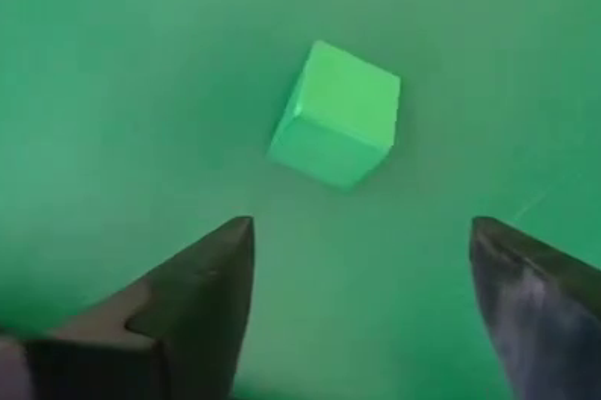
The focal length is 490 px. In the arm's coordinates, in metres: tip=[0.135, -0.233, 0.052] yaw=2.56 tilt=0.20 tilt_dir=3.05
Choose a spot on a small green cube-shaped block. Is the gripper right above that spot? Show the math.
Small green cube-shaped block: at (338, 126)
Where the gripper would land: (322, 170)
Offset right in the picture ≈ 0.003 m
Offset up in the picture ≈ 0.017 m
Picture right, in the arm's axes = (cos(yaw), sin(yaw)) = (cos(2.56), sin(2.56)) = (-0.836, 0.549)
Picture up, in the arm's axes = (-sin(yaw), cos(yaw)) = (-0.549, -0.836)
Move = offset right * picture right + offset up * picture up = 0.003 * (-0.836, 0.549) + 0.017 * (-0.549, -0.836) = (-0.012, -0.013) m
Goal = tip + move = (0.135, -0.233) + (-0.012, -0.013) = (0.123, -0.246) m
Distance to move = sqrt((-0.012)^2 + (-0.013)^2) = 0.018 m
Lined up (within 0.02 m)? 0.018 < 0.02, so yes
